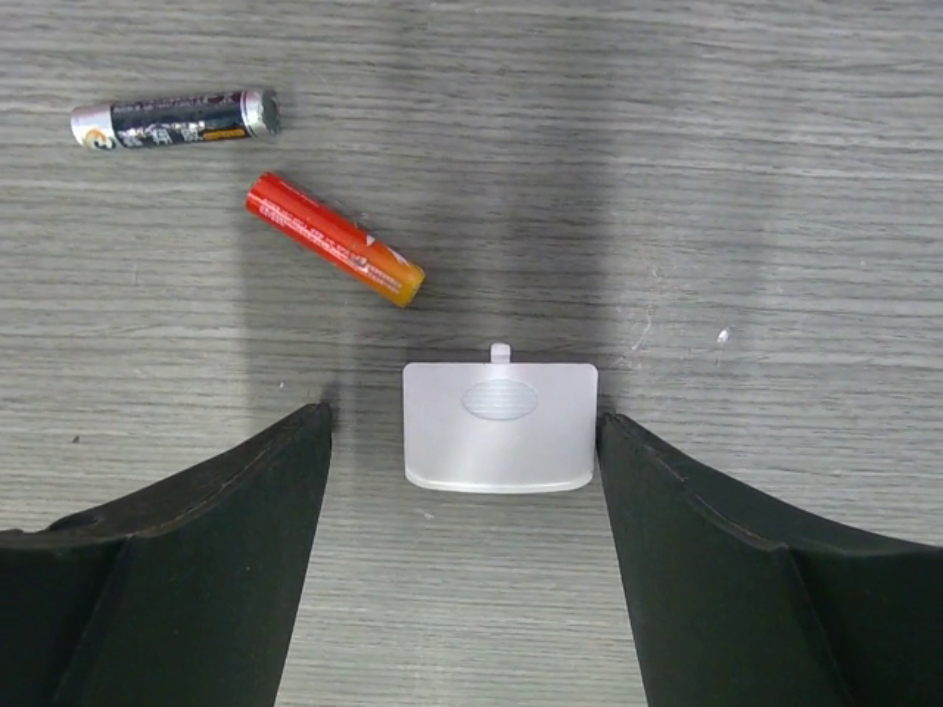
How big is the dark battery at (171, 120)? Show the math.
Actual size ≈ 4.3 cm
Endpoints: (73, 130), (277, 110)
Size in pixels = √((277 − 73)² + (130 − 110)²) = 205 px
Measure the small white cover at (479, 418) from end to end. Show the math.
Actual size ≈ 4.8 cm
Endpoints: (404, 418), (596, 418)
Size in pixels = 596 − 404 = 192 px
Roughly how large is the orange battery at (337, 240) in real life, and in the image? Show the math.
Actual size ≈ 4.2 cm
Endpoints: (254, 187), (416, 291)
Size in pixels = √((416 − 254)² + (291 − 187)²) = 193 px
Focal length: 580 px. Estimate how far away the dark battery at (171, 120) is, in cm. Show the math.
Depth = focal length × actual size ÷ size in pixels = 580 × 4.3 ÷ 205 = 12.2 cm
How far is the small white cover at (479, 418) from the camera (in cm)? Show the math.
Depth = focal length × actual size ÷ size in pixels = 580 × 4.8 ÷ 192 = 14.5 cm
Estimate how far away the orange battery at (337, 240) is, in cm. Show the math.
Depth = focal length × actual size ÷ size in pixels = 580 × 4.2 ÷ 193 = 12.6 cm
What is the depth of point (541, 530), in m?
0.160
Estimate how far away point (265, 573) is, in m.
0.105
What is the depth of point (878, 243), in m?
0.136
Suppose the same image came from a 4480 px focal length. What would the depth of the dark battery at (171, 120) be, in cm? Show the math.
Depth = focal length × actual size ÷ size in pixels = 4480 × 4.3 ÷ 205 = 94.0 cm
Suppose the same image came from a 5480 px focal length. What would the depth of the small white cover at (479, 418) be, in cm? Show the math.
Depth = focal length × actual size ÷ size in pixels = 5480 × 4.8 ÷ 192 = 137.0 cm
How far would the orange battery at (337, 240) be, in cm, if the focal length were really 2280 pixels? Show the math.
Depth = focal length × actual size ÷ size in pixels = 2280 × 4.2 ÷ 193 = 49.6 cm
